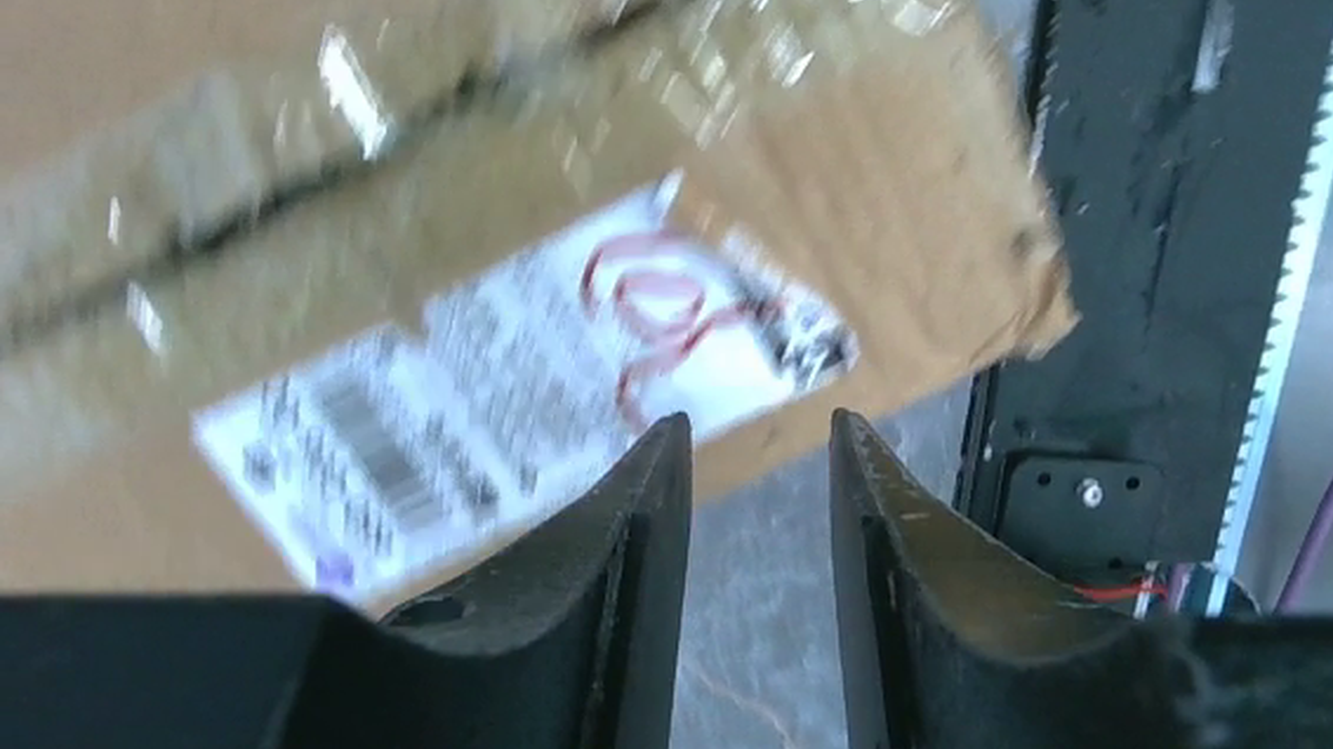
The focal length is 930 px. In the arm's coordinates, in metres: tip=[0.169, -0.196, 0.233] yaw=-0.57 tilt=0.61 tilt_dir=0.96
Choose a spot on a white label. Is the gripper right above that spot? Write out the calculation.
White label: at (401, 451)
Where the gripper would land: (754, 353)
Error right in the image ≈ -0.073 m
Error up in the image ≈ -0.019 m
Image right, in the arm's axes = (cos(yaw), sin(yaw)) = (cos(-0.57), sin(-0.57)) = (0.842, -0.540)
Image up, in the arm's axes = (-sin(yaw), cos(yaw)) = (0.540, 0.842)
Move = error right × image right + error up × image up = -0.073 × (0.842, -0.540) + (-0.019) × (0.540, 0.842) = (-0.072, 0.023) m
Target = tip + move = (0.169, -0.196) + (-0.072, 0.023) = (0.097, -0.173) m
Length of the move = √((-0.072)² + 0.023²) = 0.076 m
Lined up (within 0.02 m)? 0.076 ≥ 0.02, so no
